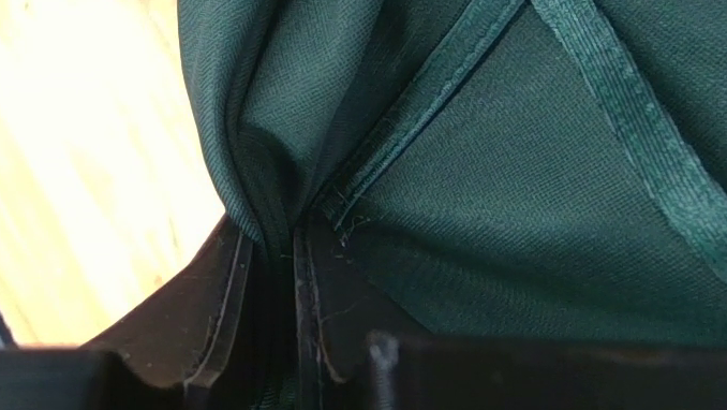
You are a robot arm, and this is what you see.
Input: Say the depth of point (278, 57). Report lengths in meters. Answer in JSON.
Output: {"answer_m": 0.126}
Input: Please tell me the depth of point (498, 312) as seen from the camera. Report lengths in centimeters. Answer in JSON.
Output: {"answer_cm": 13.9}
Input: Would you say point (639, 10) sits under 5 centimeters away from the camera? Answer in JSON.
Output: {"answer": false}
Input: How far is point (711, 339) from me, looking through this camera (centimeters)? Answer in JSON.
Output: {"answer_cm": 12.5}
